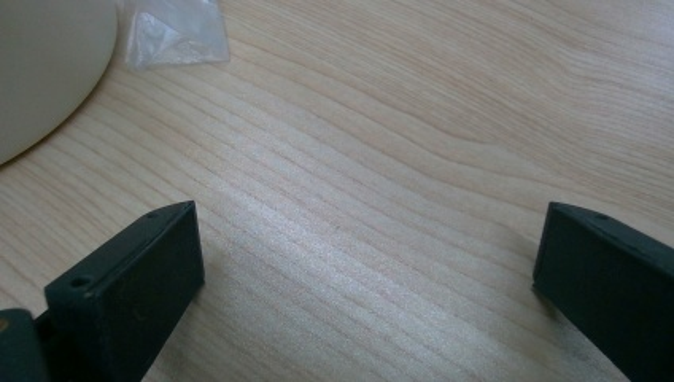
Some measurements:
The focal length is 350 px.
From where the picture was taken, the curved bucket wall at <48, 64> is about 4.2in away.
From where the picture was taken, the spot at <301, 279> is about 3.8in away.
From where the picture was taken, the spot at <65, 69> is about 4.4in away.
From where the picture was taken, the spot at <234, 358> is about 3.5in away.
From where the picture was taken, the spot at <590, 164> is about 4.4in away.
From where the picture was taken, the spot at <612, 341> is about 2.5in away.
